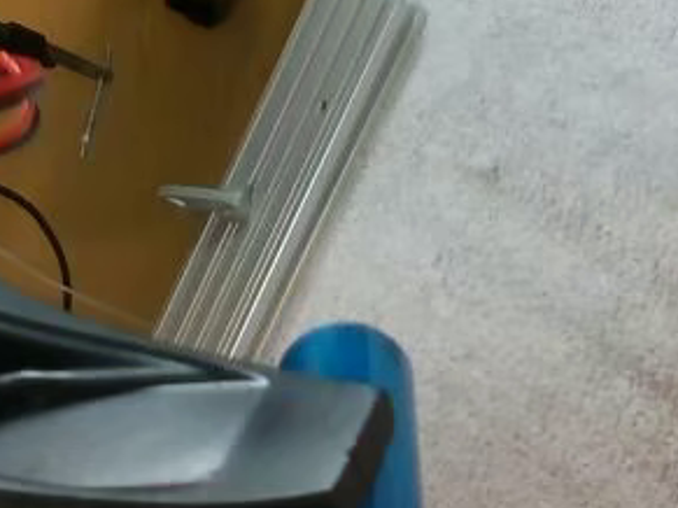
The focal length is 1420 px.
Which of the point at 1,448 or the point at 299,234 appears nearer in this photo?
the point at 1,448

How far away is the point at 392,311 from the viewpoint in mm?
606

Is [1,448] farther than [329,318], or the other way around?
[329,318]

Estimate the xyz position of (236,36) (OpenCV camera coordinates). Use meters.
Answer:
(-0.159, -0.338, 2.200)

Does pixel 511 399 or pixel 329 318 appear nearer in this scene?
pixel 511 399

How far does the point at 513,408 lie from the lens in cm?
53.2

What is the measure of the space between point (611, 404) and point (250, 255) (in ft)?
0.76

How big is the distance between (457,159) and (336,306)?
89 mm

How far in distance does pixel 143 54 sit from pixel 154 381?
230.2 cm

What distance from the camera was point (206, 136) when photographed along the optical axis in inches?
85.93

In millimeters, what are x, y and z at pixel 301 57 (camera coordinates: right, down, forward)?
(-18, -95, 680)

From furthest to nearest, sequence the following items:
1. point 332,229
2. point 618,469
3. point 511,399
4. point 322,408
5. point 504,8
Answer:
point 332,229 → point 504,8 → point 511,399 → point 618,469 → point 322,408

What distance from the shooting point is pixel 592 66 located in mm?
554

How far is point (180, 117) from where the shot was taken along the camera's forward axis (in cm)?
225.5

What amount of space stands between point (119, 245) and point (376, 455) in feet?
7.10

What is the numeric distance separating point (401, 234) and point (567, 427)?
139mm

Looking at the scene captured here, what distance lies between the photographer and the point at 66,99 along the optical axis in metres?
2.60

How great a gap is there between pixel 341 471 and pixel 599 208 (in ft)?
1.30

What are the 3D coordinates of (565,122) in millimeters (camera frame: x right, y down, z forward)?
(90, -52, 557)

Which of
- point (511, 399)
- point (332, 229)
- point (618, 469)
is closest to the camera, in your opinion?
point (618, 469)

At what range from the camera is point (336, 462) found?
14.6 centimetres

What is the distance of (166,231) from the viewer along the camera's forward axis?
7.181 feet

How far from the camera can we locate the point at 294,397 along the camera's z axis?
15.7cm
